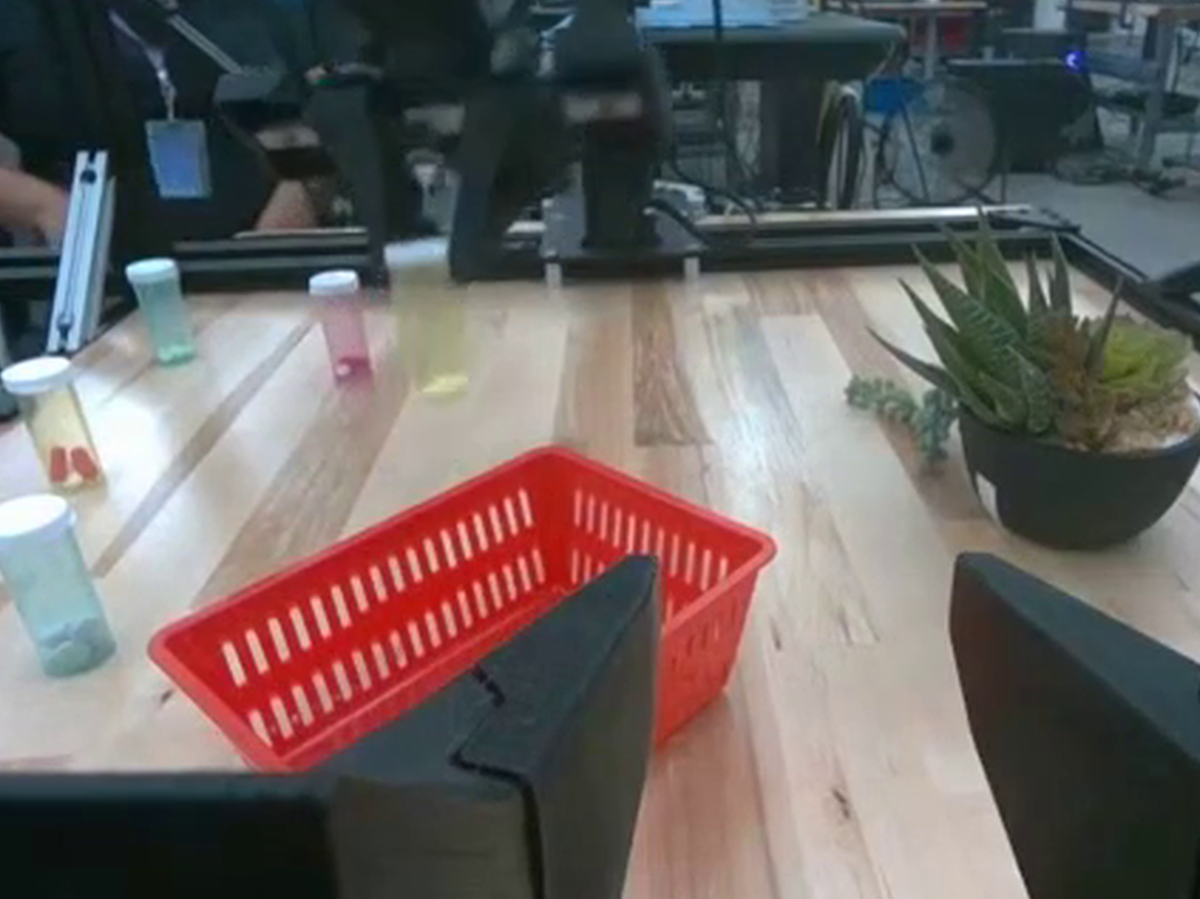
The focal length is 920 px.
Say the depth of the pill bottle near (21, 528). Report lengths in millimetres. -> 303 mm
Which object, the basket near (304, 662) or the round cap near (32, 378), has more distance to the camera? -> the round cap
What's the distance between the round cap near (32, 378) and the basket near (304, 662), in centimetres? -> 24 cm
